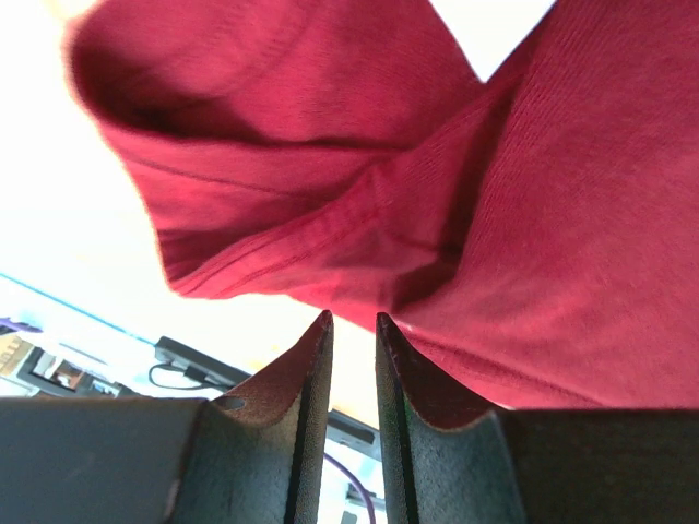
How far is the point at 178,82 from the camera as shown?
0.090 m

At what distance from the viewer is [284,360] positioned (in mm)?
101

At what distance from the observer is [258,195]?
4.41 inches

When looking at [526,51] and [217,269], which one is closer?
[526,51]

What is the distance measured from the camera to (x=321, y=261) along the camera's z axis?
11.1 cm

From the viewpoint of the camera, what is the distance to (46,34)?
99 millimetres

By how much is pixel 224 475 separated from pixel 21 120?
15.4 centimetres

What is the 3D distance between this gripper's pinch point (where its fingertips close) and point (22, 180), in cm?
15.2

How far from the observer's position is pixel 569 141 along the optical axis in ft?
0.240

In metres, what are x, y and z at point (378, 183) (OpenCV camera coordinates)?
(0.005, -0.018, 0.094)

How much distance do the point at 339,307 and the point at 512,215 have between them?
7.9 cm

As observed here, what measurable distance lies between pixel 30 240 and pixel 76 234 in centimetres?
6.4

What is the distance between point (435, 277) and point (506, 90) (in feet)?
0.193

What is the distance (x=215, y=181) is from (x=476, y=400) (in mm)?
81

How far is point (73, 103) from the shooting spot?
4.66 inches

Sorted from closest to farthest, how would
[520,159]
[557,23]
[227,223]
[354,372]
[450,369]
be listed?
1. [557,23]
2. [520,159]
3. [227,223]
4. [450,369]
5. [354,372]

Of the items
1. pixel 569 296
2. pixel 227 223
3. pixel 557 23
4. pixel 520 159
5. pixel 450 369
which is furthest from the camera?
pixel 450 369

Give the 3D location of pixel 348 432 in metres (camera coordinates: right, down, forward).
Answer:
(-0.007, 0.150, 0.379)

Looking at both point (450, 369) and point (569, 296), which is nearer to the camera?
point (569, 296)

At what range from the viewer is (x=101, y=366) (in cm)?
60.6

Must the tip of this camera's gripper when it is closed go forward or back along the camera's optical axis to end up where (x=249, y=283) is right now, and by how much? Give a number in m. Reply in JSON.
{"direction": "back", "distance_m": 0.026}

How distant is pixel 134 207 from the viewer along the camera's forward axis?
0.529 ft

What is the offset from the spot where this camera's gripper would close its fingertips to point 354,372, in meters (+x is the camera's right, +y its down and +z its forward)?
(0.000, 0.041, 0.093)

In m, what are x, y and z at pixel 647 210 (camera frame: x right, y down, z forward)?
(0.055, -0.010, 0.079)

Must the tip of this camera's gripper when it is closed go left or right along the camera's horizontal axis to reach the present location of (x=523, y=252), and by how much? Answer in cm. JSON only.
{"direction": "right", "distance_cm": 4.0}

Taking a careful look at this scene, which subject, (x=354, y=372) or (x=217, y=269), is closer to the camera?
(x=217, y=269)

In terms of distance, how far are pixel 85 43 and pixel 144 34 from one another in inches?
0.52
